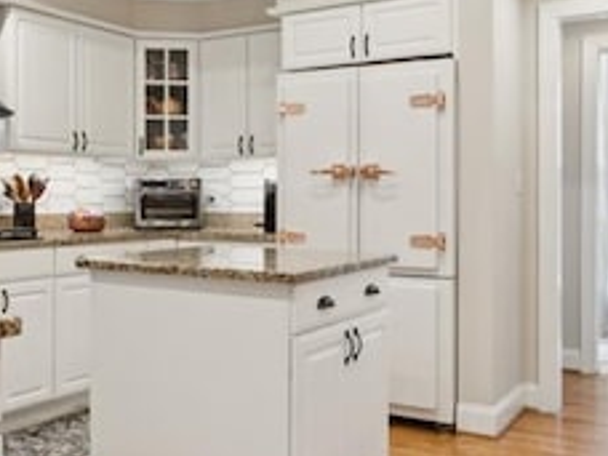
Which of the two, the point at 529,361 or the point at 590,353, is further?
the point at 590,353

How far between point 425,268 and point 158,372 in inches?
76.3

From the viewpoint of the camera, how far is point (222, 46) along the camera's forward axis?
5.17m

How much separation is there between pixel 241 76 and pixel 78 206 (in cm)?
130

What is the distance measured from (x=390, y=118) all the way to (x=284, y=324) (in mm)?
2076

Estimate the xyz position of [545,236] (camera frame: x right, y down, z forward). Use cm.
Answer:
(123, 4, 463)

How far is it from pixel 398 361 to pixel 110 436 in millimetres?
1927

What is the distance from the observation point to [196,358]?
101 inches

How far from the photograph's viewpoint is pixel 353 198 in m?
4.40

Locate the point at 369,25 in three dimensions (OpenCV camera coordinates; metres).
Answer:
(0.31, -1.05, 4.34)

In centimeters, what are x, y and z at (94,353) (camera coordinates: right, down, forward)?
(-71, 42, 272)

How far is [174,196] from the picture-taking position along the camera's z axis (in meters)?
5.23

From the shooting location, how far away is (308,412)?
2.54m

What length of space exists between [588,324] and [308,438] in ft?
11.9

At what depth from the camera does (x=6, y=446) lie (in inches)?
142

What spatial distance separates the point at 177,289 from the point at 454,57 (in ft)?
7.19

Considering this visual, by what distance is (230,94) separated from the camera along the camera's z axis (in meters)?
5.16

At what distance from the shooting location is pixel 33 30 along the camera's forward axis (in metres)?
4.30

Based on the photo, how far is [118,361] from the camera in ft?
8.80
